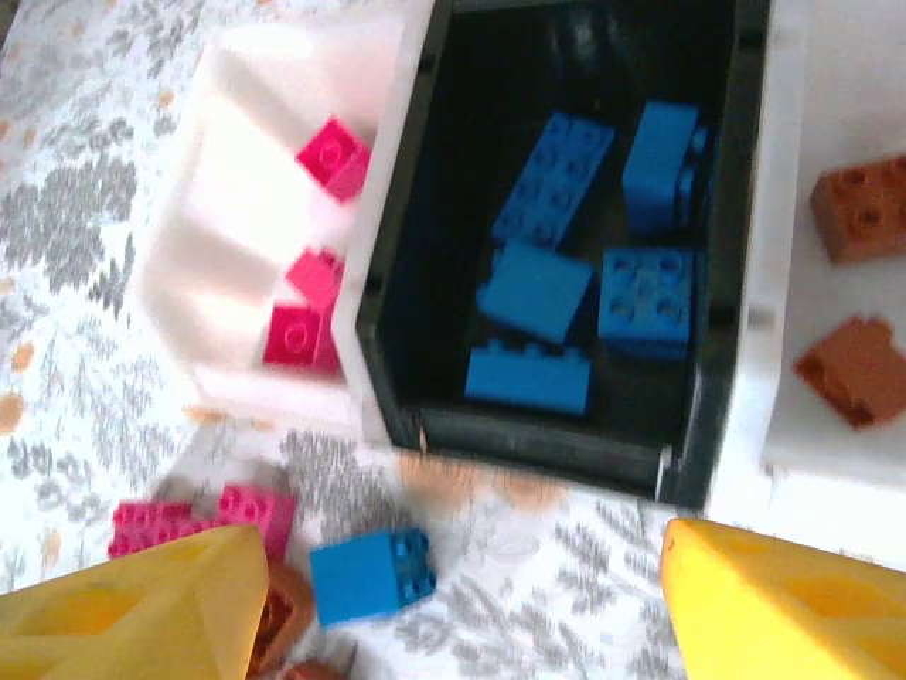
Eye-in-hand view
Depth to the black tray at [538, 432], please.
20 cm
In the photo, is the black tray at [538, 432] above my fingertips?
yes
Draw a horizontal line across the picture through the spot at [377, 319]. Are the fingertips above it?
no
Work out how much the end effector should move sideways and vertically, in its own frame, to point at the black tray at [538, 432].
3 cm right, then 4 cm down
